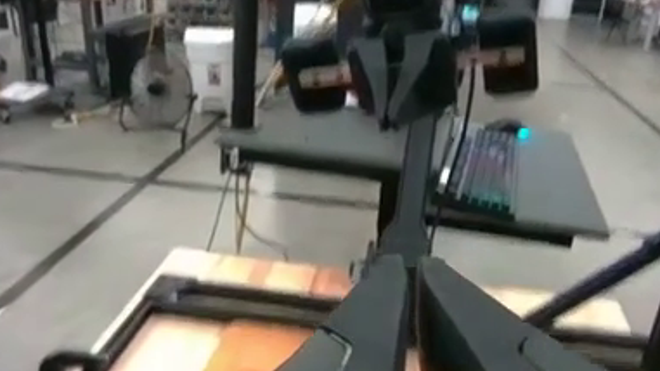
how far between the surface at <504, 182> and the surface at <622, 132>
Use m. 3.513 m
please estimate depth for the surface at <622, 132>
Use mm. 4058 mm
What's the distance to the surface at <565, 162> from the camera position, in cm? 129.2 cm
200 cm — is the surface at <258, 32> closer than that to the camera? yes
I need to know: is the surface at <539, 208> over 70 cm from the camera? yes
